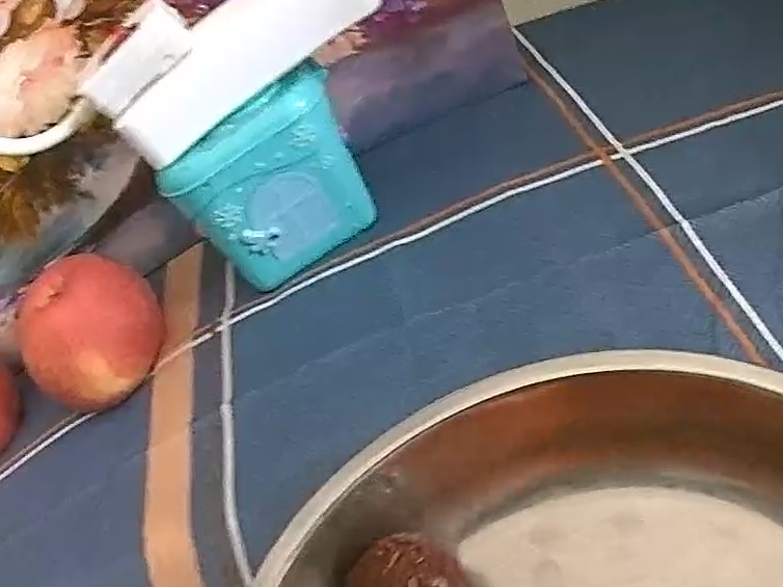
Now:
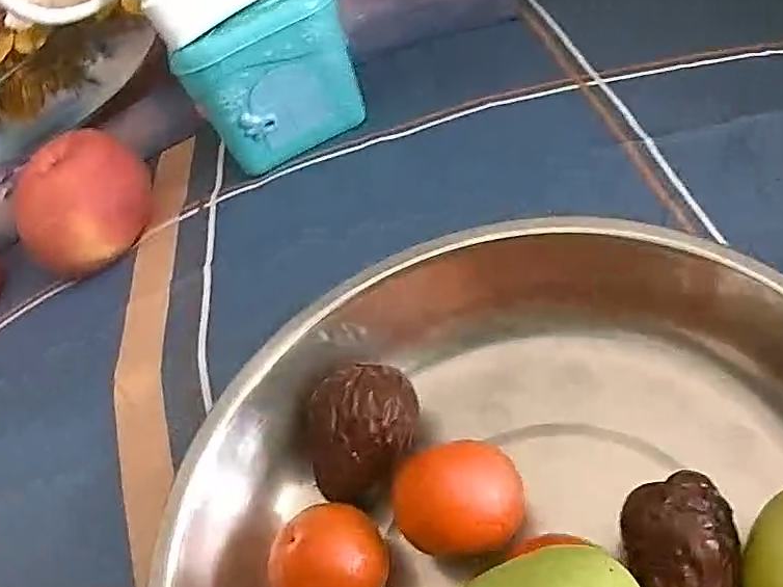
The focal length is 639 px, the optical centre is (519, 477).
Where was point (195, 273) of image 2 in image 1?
[214, 413]
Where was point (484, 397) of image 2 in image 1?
[534, 558]
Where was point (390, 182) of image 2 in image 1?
[410, 297]
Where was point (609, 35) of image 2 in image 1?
[628, 95]
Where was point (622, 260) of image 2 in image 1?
[671, 397]
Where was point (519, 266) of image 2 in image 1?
[558, 411]
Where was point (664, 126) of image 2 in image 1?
[699, 203]
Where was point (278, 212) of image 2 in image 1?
[295, 336]
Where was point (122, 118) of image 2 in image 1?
[120, 233]
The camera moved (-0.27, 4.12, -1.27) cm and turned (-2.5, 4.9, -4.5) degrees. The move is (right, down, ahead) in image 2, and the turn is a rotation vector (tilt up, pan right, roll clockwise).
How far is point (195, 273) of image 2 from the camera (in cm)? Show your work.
In image 1: (214, 413)
Lens distortion: too large to triangulate
Estimated depth: about 24.5 cm
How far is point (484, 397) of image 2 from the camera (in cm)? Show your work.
In image 1: (534, 558)
Lens distortion: small
With the camera's turn undone = (534, 558) rotated by (2.5, -4.9, 4.5) degrees = (474, 529)
Shift in y = 529 - 397 = 132 px
Pixels from centre = 529 - 477 = 52 px
Depth = (focal length * move down - pixels from centre * move ahead) / shift = (639 * 4.12 - 52 * (-1.27)) / 132 = (2632.68 - (-66.04)) / 132 = 2698.72 / 132 = 20.4 cm
